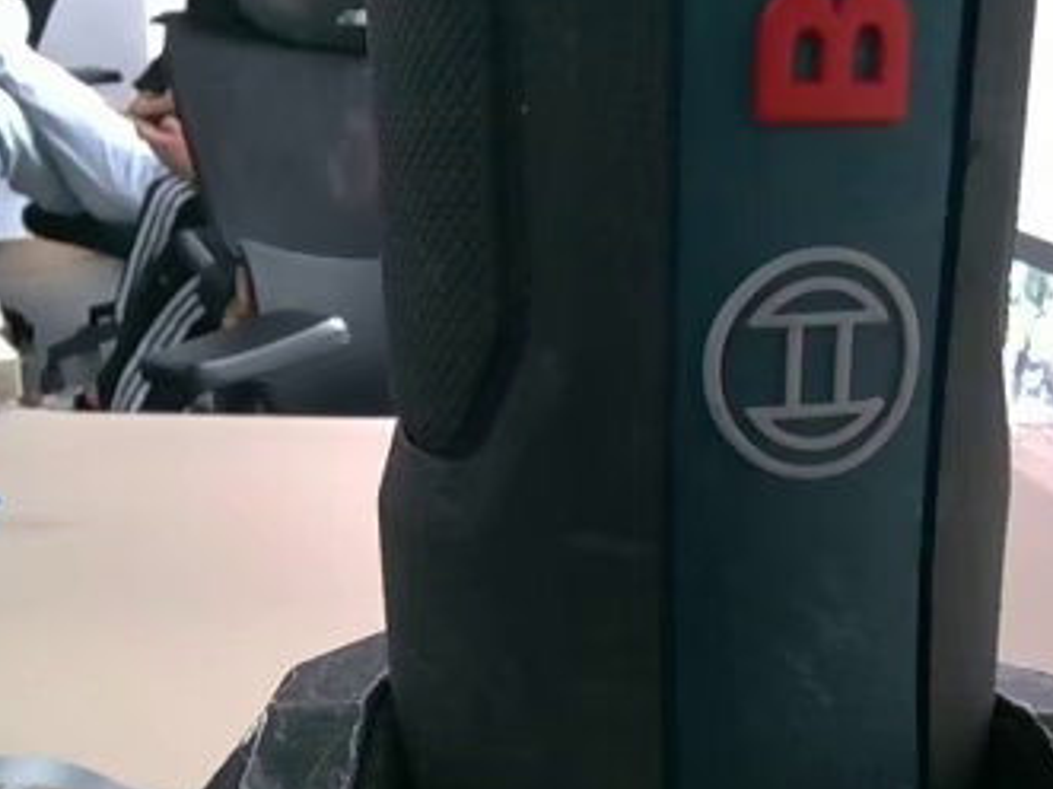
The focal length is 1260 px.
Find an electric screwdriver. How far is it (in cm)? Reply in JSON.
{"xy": [704, 30], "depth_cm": 5.8}
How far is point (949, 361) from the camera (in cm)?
6.4
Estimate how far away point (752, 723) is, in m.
0.067
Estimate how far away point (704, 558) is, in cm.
6.4
